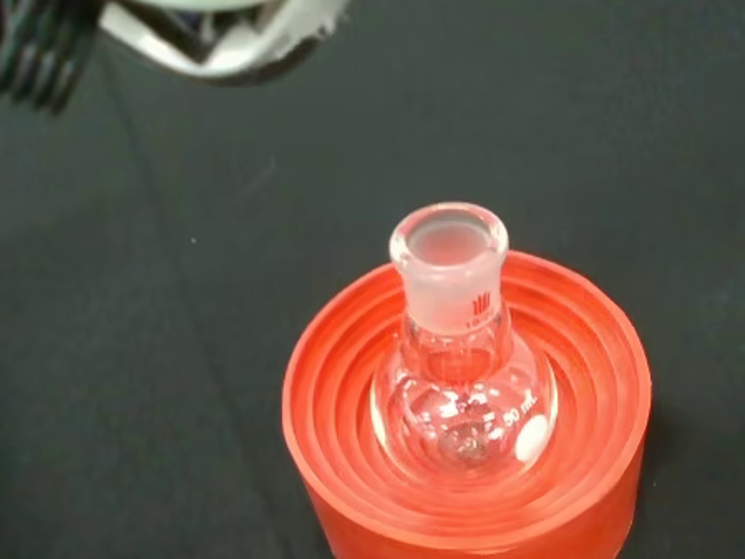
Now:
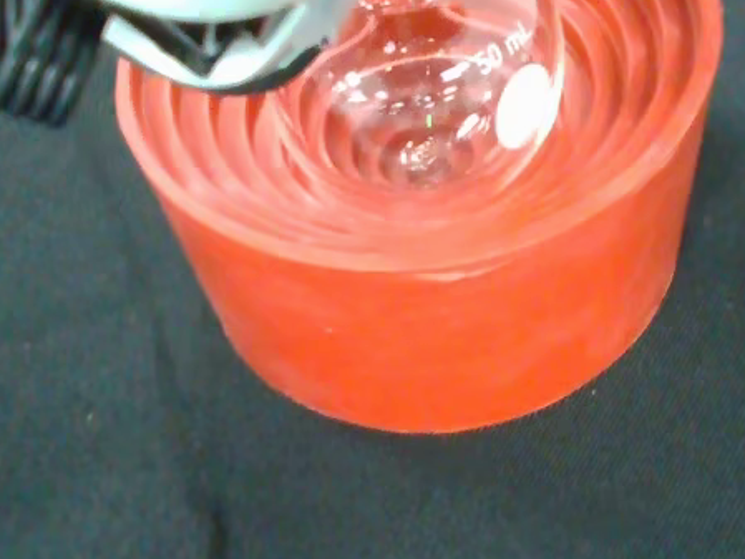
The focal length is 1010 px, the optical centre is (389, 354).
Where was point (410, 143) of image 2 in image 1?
[462, 452]
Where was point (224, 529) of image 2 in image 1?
out of view
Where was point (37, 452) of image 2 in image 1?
out of view
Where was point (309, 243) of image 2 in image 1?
[404, 525]
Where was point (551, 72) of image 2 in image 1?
[548, 415]
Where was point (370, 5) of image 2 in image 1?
[441, 380]
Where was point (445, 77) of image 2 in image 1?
[485, 417]
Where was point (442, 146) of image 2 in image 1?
[482, 455]
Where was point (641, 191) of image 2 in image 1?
[602, 501]
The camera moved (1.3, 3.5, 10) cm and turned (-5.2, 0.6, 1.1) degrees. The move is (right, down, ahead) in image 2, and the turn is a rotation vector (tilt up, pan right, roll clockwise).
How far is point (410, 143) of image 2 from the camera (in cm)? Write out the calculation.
In image 1: (462, 452)
Lens distortion: small
Without the rotation = (462, 452) rotated by (5.2, -0.6, -1.1) degrees = (452, 359)
Parallax in y = 359 - 143 = 216 px
Pixels from centre = 359 - 354 = 5 px
Depth = (focal length · move down - pixels from centre · move ahead) / parallax = (1010 · 3.5 - 5 · 10) / 216 = (3535 - 50) / 216 = 3485 / 216 = 16.1 cm
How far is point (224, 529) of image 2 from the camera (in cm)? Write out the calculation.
In image 1: out of view, so can't triangulate
Estimated depth ≈ 17.3 cm
